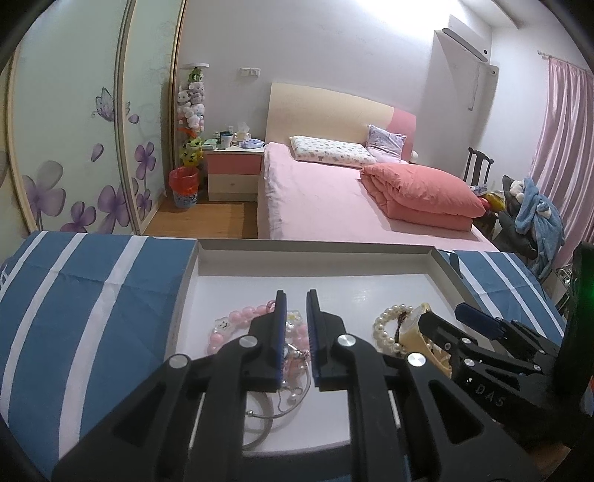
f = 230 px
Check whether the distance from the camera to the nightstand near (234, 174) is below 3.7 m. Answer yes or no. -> Yes.
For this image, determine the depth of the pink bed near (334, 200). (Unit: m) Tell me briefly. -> The pink bed near (334, 200) sits about 1.16 m away.
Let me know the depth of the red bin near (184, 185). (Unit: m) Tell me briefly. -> Its depth is about 1.58 m.
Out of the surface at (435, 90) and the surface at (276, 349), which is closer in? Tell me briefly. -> The surface at (276, 349) is closer to the camera.
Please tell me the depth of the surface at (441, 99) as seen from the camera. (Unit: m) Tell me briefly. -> Close to 1.78 m.
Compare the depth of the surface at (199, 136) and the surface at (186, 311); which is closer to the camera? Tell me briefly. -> The surface at (186, 311), it seems.
